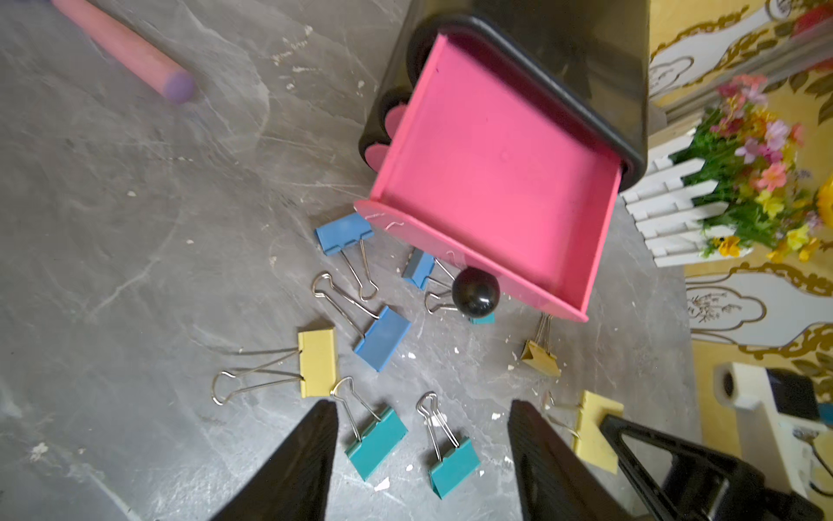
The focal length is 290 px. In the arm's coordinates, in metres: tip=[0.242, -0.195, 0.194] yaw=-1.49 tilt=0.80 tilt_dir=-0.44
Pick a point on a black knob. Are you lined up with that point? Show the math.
Black knob: pixel (475, 288)
Spot straight below the gripper: (327, 356)
Error right in the picture ≈ 0.066 m
Error up in the picture ≈ 0.046 m
Picture right, in the arm's axes = (cos(yaw), sin(yaw)) = (cos(-1.49), sin(-1.49)) = (0.081, -0.997)
Picture up, in the arm's axes = (-sin(yaw), cos(yaw)) = (0.997, 0.081)
Move = error right * picture right + error up * picture up = 0.066 * (0.081, -0.997) + 0.046 * (0.997, 0.081) = (0.051, -0.062) m
New position = tip + move = (0.242, -0.195) + (0.051, -0.062) = (0.293, -0.257) m
Length of the move = sqrt(0.051^2 + (-0.062)^2) = 0.080 m
Lined up (within 0.02 m)? 0.080 >= 0.02, so no
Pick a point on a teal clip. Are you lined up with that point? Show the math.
Teal clip: pixel (374, 443)
Spot straight below the gripper: (327, 356)
Error right in the picture ≈ 0.044 m
Error up in the picture ≈ -0.072 m
Picture right, in the arm's axes = (cos(yaw), sin(yaw)) = (cos(-1.49), sin(-1.49)) = (0.081, -0.997)
Picture up, in the arm's axes = (-sin(yaw), cos(yaw)) = (0.997, 0.081)
Move = error right * picture right + error up * picture up = 0.044 * (0.081, -0.997) + (-0.072) * (0.997, 0.081) = (-0.068, -0.050) m
New position = tip + move = (0.242, -0.195) + (-0.068, -0.050) = (0.174, -0.245) m
Length of the move = sqrt((-0.068)^2 + (-0.050)^2) = 0.084 m
Lined up (within 0.02 m)? 0.084 >= 0.02, so no
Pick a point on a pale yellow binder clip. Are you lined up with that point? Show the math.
Pale yellow binder clip: pixel (591, 447)
Spot straight below the gripper: (327, 356)
Error right in the picture ≈ 0.202 m
Error up in the picture ≈ -0.071 m
Picture right, in the arm's axes = (cos(yaw), sin(yaw)) = (cos(-1.49), sin(-1.49)) = (0.081, -0.997)
Picture up, in the arm's axes = (-sin(yaw), cos(yaw)) = (0.997, 0.081)
Move = error right * picture right + error up * picture up = 0.202 * (0.081, -0.997) + (-0.071) * (0.997, 0.081) = (-0.054, -0.207) m
New position = tip + move = (0.242, -0.195) + (-0.054, -0.207) = (0.188, -0.402) m
Length of the move = sqrt((-0.054)^2 + (-0.207)^2) = 0.214 m
Lined up (within 0.02 m)? 0.214 >= 0.02, so no
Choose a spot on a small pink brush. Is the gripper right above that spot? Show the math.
Small pink brush: pixel (140, 57)
Spot straight below the gripper: (327, 356)
Error right in the picture ≈ -0.149 m
Error up in the picture ≈ 0.208 m
Picture right, in the arm's axes = (cos(yaw), sin(yaw)) = (cos(-1.49), sin(-1.49)) = (0.081, -0.997)
Picture up, in the arm's axes = (-sin(yaw), cos(yaw)) = (0.997, 0.081)
Move = error right * picture right + error up * picture up = -0.149 * (0.081, -0.997) + 0.208 * (0.997, 0.081) = (0.195, 0.165) m
New position = tip + move = (0.242, -0.195) + (0.195, 0.165) = (0.437, -0.030) m
Length of the move = sqrt(0.195^2 + 0.165^2) = 0.255 m
Lined up (within 0.02 m)? 0.255 >= 0.02, so no
